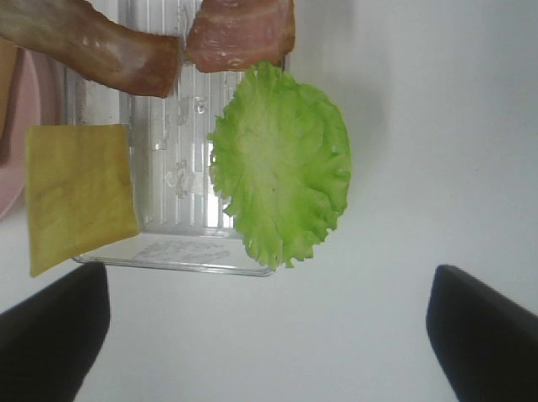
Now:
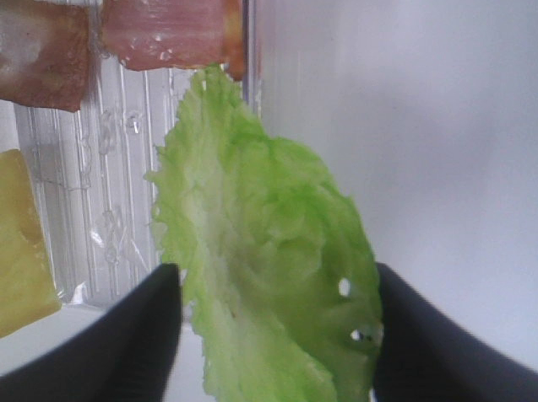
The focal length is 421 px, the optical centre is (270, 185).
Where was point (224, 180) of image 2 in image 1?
[270, 116]
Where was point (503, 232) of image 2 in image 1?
[418, 160]
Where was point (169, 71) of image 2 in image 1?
[224, 73]
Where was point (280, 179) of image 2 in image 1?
[304, 106]
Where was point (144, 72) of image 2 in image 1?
[209, 75]
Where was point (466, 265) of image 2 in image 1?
[399, 182]
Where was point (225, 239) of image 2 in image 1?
[270, 148]
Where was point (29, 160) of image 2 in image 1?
[126, 132]
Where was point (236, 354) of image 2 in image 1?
[275, 214]
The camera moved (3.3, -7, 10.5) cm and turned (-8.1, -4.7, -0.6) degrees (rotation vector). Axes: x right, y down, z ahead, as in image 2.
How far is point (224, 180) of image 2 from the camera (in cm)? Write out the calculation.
Match in image 1: (270, 116)
Lens distortion: small
Without the rotation = (270, 116) rotated by (8.1, 4.7, 0.6) degrees = (306, 53)
Disparity in y = 53 - 180 = -127 px
Pixels from centre = 53 - 185 = -132 px
Depth = (focal length * move down - pixels from centre * move ahead) / disparity = (421 * (-7) - (-132) * 10.5) / (-127) = (-2947 - (-1386)) / (-127) = -1561 / (-127) = 12.3 cm
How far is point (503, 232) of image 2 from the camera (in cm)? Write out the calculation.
Match in image 1: (418, 160)
Lens distortion: small
Without the rotation = (418, 160) rotated by (8.1, 4.7, 0.6) degrees = (462, 99)
Disparity in y = 99 - 232 = -133 px
Pixels from centre = 99 - 185 = -86 px
Depth = (focal length * move down - pixels from centre * move ahead) / disparity = (421 * (-7) - (-86) * 10.5) / (-133) = (-2947 - (-903)) / (-133) = -2044 / (-133) = 15.4 cm
